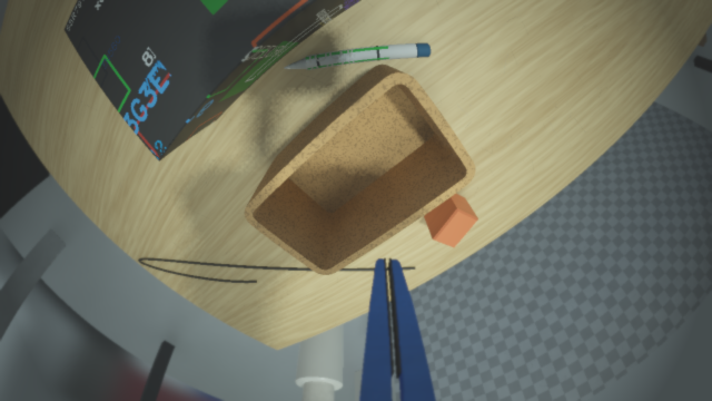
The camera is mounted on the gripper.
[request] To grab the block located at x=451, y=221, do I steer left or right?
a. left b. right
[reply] b
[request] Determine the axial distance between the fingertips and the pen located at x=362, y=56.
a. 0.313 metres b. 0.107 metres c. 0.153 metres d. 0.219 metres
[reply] b
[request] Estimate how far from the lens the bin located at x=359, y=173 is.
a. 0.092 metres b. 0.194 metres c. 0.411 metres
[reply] b
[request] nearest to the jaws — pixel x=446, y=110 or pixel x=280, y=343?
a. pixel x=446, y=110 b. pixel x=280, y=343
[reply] a
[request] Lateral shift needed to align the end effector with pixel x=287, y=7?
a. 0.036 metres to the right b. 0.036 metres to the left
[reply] b
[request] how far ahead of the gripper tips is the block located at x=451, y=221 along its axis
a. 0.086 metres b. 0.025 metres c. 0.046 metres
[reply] a
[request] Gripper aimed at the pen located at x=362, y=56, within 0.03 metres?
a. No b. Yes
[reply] a
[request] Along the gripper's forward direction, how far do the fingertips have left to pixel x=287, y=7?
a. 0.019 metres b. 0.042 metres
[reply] b
